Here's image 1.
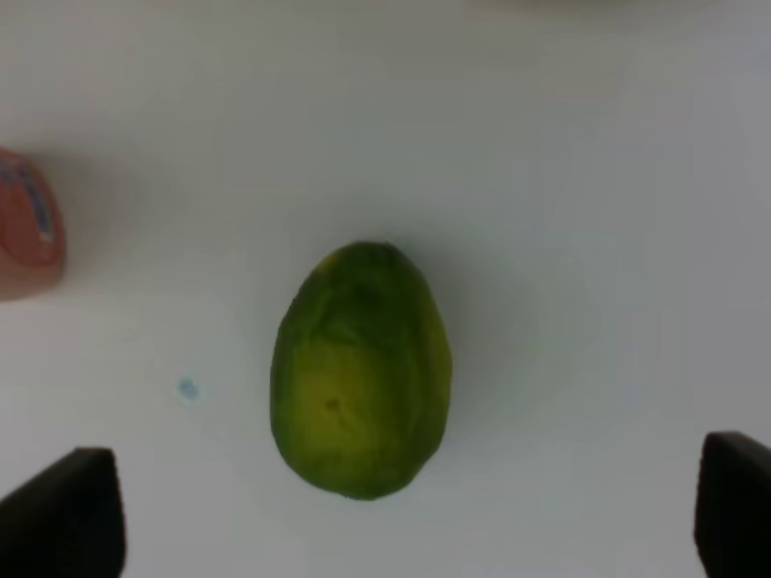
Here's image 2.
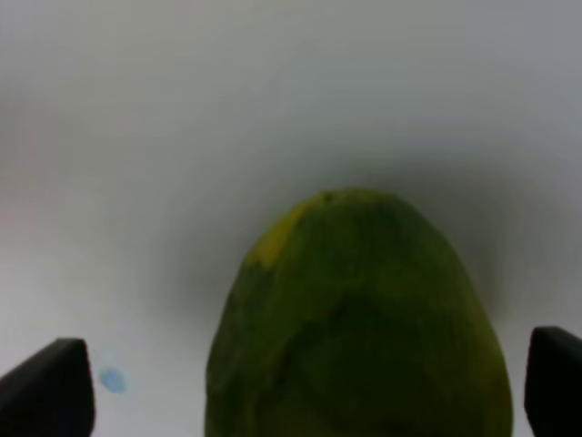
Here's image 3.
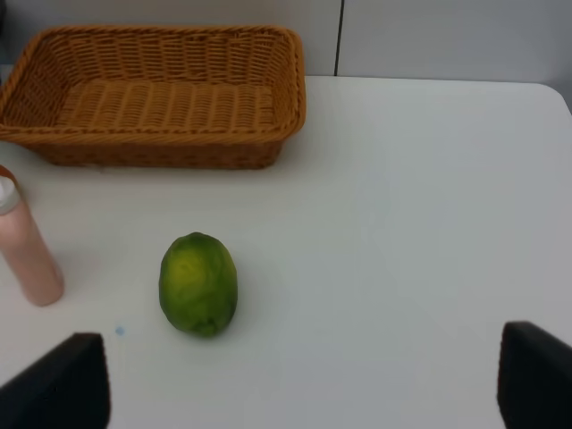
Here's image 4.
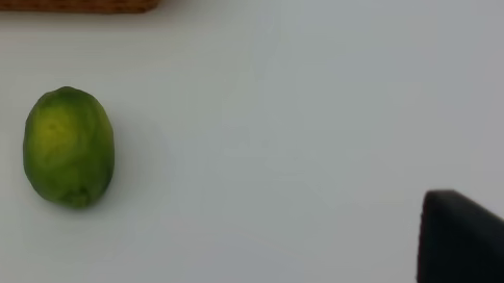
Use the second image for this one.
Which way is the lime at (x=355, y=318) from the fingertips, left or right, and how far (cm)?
Right: 0.9 cm

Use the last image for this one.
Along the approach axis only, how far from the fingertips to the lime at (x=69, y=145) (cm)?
23.9 cm

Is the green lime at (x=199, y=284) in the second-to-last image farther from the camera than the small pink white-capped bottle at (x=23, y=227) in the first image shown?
Yes

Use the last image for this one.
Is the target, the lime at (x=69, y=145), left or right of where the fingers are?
Left

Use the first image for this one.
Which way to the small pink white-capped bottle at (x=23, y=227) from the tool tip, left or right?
Left

